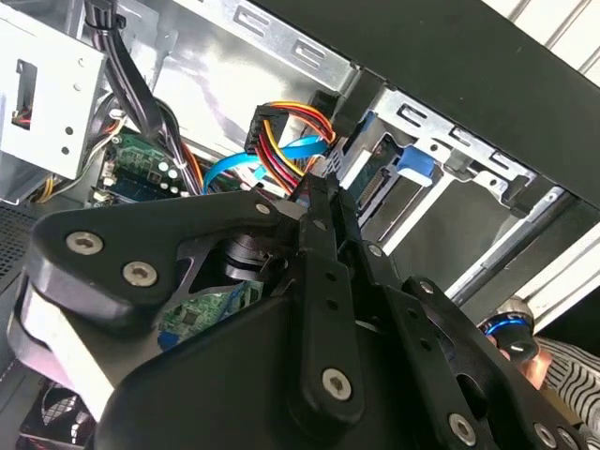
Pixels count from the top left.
Depth estimate for the spot at pixel <80, 377>, please. Roughly is fine.
About 6 centimetres.
Depth estimate for the spot at pixel <470, 313>, please. Roughly is fine.
About 20 centimetres.
Depth estimate for the spot at pixel <284, 78>, please. Roughly is fine.
About 30 centimetres.
Depth estimate for the spot at pixel <202, 110>, please. Roughly is fine.
About 31 centimetres.
Depth estimate for the spot at pixel <533, 102>, please. Roughly is fine.
About 14 centimetres.
Depth estimate for the spot at pixel <166, 334>, please. Roughly is fine.
About 44 centimetres.
Please tell me the depth of the spot at pixel <172, 168> as seen from the camera. Roughly is fine.
About 32 centimetres.
